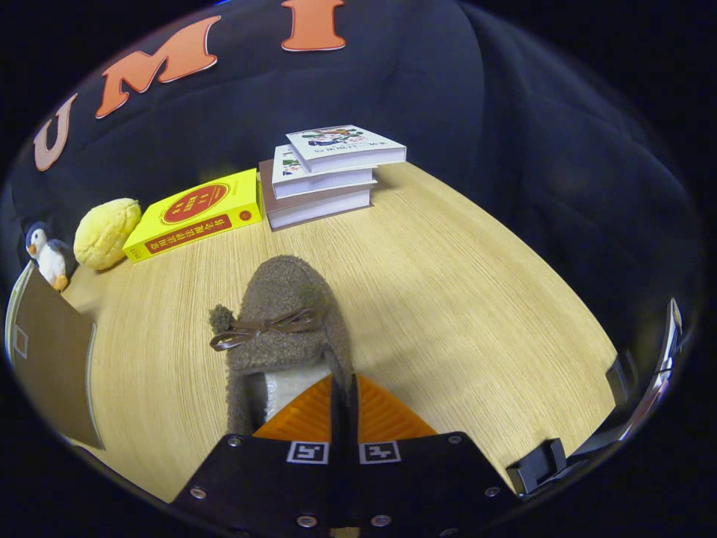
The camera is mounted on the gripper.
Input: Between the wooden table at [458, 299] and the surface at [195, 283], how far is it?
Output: 32.2 cm
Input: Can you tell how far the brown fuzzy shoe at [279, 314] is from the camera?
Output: 15.2 cm
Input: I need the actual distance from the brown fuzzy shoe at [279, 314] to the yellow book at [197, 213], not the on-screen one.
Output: 30.6 cm
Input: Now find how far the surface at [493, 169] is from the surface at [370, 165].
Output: 54.8 cm
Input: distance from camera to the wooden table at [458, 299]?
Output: 24.4 cm
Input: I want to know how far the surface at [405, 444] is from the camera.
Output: 6.2 cm
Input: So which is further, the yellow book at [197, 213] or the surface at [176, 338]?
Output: The yellow book at [197, 213]
